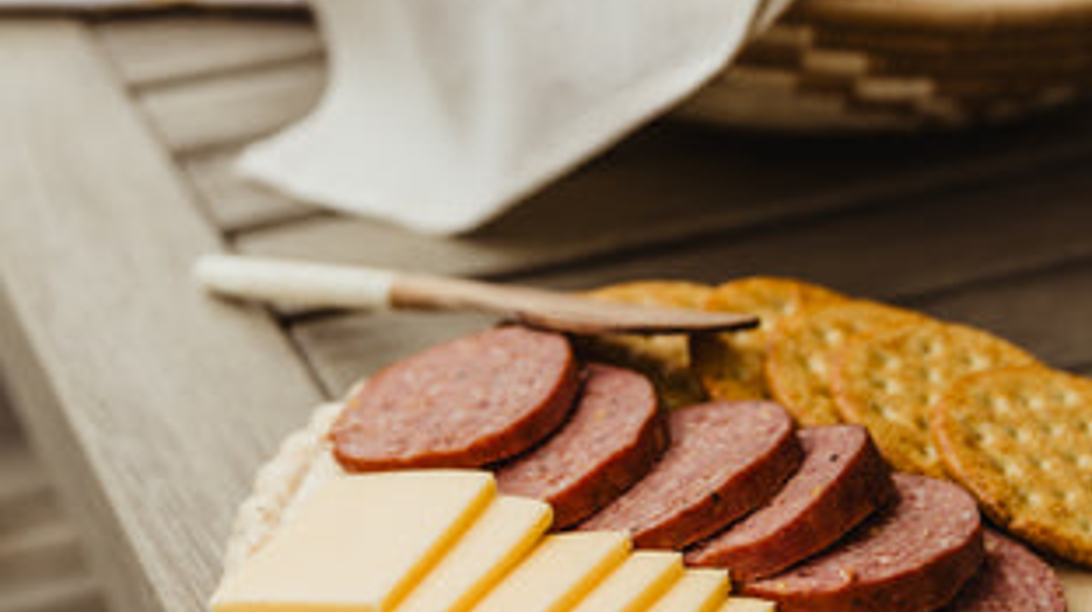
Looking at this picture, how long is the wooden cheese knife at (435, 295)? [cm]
about 13.4 cm
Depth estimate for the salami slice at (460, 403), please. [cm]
about 63.1 cm
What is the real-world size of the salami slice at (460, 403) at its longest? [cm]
about 5.5 cm
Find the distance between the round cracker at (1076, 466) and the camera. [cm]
about 63.0 cm
